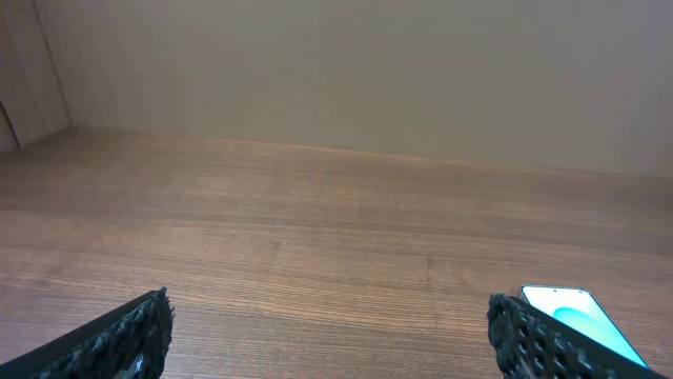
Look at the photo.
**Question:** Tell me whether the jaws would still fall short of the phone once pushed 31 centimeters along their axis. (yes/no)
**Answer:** No.

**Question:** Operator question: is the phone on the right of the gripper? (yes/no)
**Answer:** Yes.

